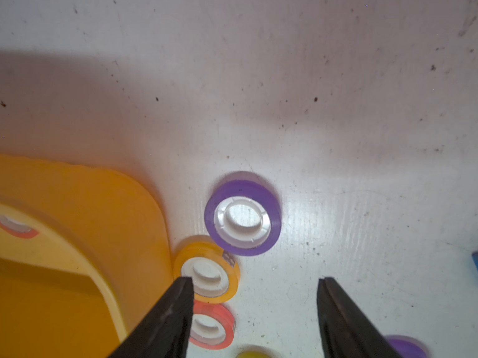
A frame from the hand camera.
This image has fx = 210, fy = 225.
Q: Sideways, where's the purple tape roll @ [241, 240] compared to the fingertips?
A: 1.6 cm to the left
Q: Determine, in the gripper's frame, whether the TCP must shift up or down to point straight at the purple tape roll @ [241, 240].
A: down
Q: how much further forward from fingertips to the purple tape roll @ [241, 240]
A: about 5.3 cm
